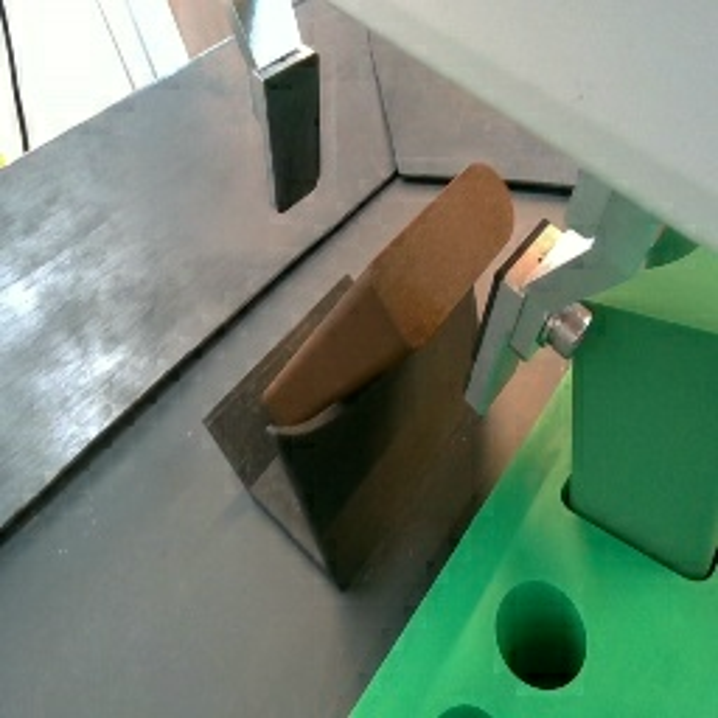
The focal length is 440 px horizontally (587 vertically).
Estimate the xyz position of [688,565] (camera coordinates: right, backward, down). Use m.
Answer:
(0.086, -0.111, 0.039)

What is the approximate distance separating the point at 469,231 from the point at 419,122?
355mm

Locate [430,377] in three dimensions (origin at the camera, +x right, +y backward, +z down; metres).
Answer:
(0.038, -0.210, 0.005)

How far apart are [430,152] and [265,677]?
1.270ft

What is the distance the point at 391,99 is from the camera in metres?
0.49

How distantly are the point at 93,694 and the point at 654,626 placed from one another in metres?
0.23

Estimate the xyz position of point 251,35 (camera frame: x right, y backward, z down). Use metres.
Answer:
(-0.032, -0.139, -0.078)

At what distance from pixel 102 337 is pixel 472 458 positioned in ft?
0.97

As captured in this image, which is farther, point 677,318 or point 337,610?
point 337,610

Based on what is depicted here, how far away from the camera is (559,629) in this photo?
131 millimetres

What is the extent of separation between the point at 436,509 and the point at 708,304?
5.31 inches

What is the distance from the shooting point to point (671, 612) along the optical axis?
10.7 cm

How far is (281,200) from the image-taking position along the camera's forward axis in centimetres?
17.1

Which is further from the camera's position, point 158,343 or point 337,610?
point 158,343

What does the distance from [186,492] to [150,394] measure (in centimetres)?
11.8

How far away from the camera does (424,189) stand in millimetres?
444

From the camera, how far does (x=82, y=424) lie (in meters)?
0.33

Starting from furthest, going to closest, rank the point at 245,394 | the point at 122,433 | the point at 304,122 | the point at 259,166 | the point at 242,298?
the point at 259,166 → the point at 242,298 → the point at 122,433 → the point at 245,394 → the point at 304,122

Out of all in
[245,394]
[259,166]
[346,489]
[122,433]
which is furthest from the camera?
[259,166]

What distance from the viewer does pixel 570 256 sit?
0.315 ft

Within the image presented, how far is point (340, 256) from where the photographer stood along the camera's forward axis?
0.41 metres

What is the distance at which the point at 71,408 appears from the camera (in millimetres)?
329
